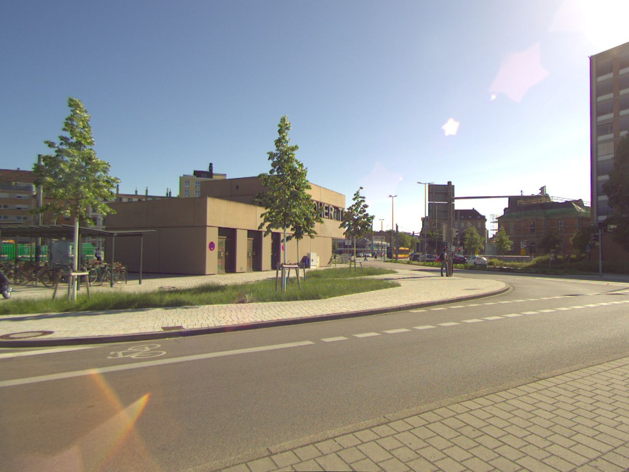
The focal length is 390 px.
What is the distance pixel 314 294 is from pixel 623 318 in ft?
25.8

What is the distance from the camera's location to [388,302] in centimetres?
1008

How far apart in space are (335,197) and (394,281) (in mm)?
24235

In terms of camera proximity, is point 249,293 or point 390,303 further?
point 249,293

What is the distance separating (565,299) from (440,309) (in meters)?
4.49

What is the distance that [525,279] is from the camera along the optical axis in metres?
20.0

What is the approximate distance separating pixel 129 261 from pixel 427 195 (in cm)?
2048

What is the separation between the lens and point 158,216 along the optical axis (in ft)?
82.5

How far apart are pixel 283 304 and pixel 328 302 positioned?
47.4 inches

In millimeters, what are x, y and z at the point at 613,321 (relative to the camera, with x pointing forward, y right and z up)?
(7543, 5991, -1642)

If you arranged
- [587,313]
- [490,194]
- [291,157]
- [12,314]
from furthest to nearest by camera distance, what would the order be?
[490,194] → [291,157] → [12,314] → [587,313]

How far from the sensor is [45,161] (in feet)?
38.2

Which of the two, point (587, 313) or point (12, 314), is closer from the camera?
point (587, 313)

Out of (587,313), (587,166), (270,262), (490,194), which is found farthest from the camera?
(587,166)

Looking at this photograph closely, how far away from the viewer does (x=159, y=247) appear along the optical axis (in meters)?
25.0

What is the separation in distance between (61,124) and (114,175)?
6.35 feet

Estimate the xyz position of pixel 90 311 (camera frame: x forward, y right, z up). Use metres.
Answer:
(9.56, -5.41, -1.76)

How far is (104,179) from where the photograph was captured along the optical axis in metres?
11.7

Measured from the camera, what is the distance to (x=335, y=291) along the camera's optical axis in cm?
1326

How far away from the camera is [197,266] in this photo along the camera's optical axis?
2353 centimetres

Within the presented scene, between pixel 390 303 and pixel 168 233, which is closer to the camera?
pixel 390 303

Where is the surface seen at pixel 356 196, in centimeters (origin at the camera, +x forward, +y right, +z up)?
(2669, 290, 259)

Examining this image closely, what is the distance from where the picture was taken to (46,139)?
1116 centimetres
